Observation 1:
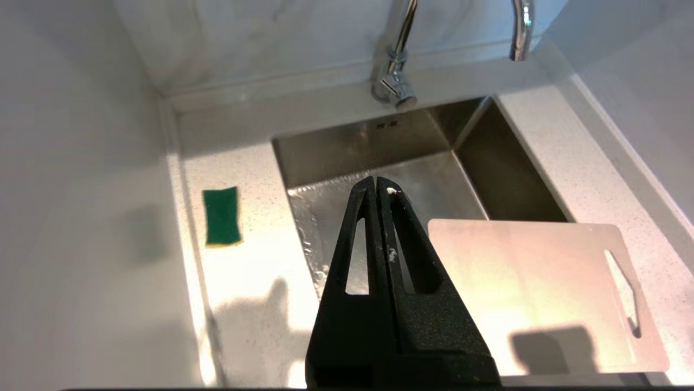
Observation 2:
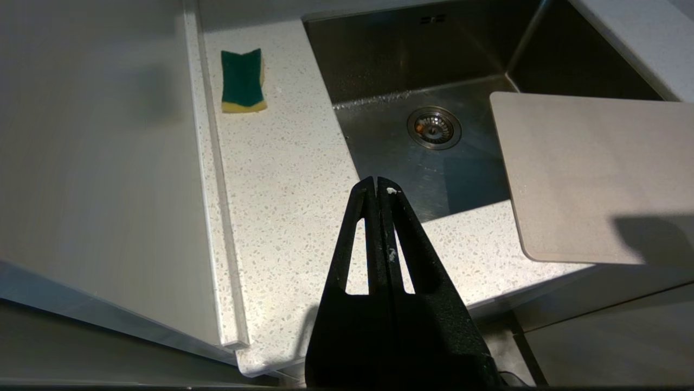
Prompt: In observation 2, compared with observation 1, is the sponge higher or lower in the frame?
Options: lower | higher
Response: higher

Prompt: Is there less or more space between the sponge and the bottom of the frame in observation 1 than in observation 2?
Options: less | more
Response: less

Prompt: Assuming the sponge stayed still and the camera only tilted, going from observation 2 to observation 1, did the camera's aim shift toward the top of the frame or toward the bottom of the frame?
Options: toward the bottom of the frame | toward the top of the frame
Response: toward the top of the frame

